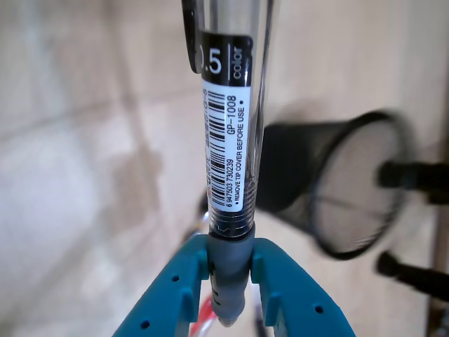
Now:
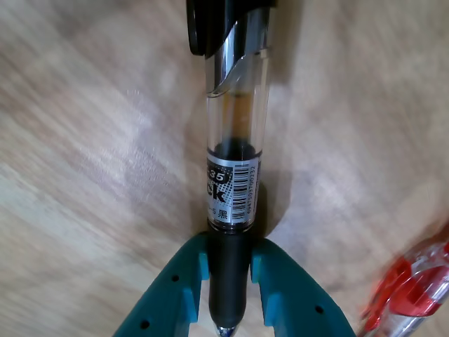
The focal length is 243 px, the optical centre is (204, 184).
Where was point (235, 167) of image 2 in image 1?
moved
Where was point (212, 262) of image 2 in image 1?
moved
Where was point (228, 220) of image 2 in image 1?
moved
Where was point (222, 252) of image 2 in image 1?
moved
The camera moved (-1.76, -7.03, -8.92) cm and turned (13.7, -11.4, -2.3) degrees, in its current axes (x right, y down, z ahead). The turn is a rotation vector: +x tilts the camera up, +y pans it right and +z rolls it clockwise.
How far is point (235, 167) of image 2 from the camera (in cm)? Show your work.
Match in image 1: it moved, so can't triangulate
Depth by eye: about 9.8 cm
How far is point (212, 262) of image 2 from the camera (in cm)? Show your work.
Match in image 1: it moved, so can't triangulate
Depth by eye: about 12.3 cm
